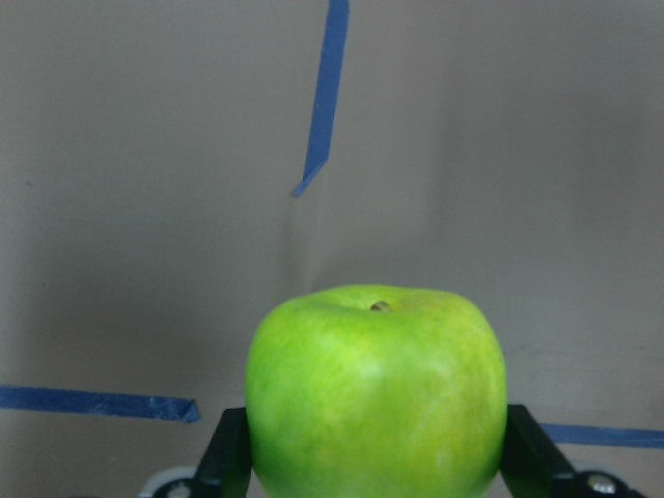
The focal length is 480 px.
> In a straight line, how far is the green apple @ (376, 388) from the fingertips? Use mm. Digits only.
36
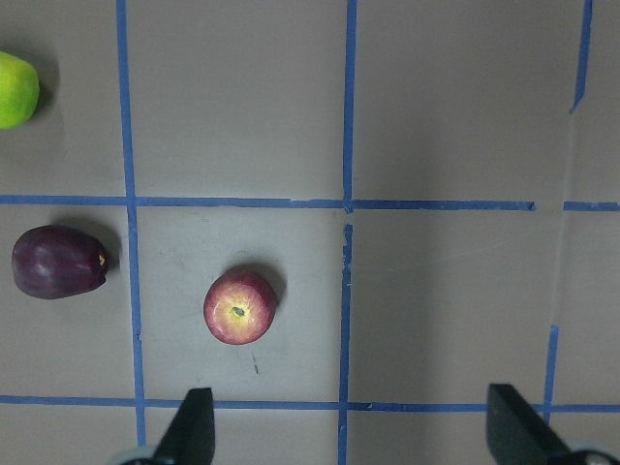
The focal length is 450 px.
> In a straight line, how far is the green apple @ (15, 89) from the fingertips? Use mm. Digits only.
440
